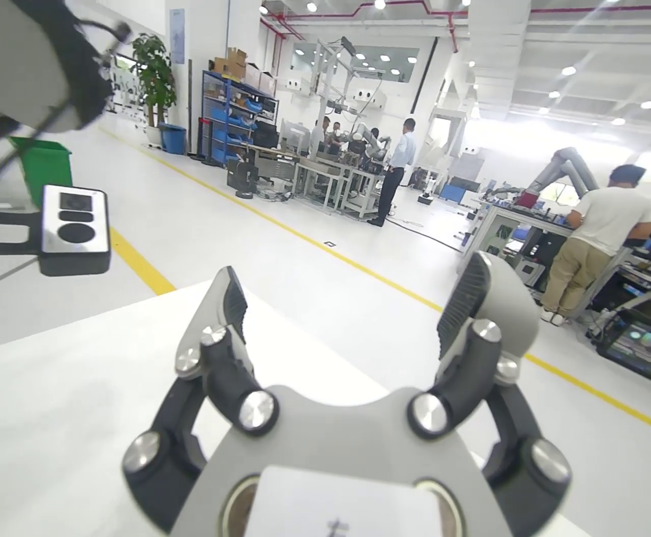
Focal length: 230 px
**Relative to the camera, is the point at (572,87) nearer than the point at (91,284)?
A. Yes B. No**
B

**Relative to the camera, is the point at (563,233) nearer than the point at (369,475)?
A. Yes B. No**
B

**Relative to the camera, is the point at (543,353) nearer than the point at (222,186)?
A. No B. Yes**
B

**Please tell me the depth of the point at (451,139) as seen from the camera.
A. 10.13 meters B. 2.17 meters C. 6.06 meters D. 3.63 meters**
C

